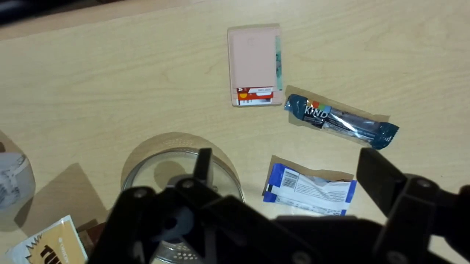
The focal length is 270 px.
Width of the pink wallet please. (Unit: meters) Return JSON.
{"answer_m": 0.08}
Before I go further, how long is the pink wallet? (Unit: meters) Return JSON.
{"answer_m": 0.11}
Work out how far the KIND bar at (x=327, y=117) is from the camera's viewpoint. (Unit: meters) Return JSON.
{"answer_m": 0.40}
